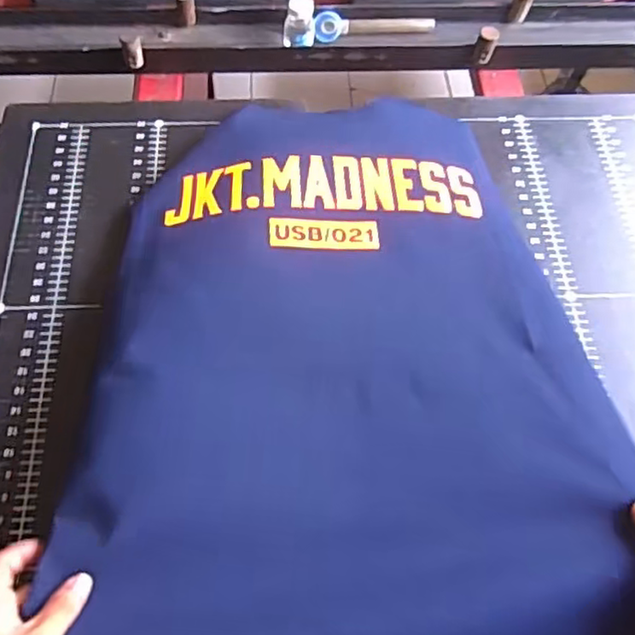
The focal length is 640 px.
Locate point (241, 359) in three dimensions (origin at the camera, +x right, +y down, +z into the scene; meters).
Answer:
(-0.072, 0.034, 0.591)

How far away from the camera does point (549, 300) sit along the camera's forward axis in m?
0.68

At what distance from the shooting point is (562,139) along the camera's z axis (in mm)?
842

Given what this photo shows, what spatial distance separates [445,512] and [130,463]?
258 mm

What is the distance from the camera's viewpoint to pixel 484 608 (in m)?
0.54

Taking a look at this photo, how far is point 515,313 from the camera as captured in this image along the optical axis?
2.154 feet

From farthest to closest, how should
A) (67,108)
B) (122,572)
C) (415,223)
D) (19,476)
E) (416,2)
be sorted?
(416,2)
(67,108)
(415,223)
(19,476)
(122,572)

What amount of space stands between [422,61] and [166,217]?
0.43 metres

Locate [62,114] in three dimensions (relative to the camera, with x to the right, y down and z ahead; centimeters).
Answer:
(-34.2, -27.2, 79.6)

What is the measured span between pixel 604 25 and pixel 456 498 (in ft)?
2.45

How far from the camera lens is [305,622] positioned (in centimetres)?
54.2

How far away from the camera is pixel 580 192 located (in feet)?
2.68

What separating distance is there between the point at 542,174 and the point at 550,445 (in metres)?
0.39

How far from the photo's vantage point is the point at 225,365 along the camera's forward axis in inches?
23.04

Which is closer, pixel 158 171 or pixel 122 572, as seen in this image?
pixel 122 572

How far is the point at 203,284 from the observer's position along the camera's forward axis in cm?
64.5

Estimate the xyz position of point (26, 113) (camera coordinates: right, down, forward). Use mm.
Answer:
(-388, -271, 785)

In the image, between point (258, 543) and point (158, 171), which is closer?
point (258, 543)

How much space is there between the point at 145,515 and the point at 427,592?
226 mm

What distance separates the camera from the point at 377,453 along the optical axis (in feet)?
1.89

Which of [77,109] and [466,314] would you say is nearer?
[466,314]

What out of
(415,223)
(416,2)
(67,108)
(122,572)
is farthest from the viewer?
(416,2)

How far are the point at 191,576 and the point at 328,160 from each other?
455 millimetres
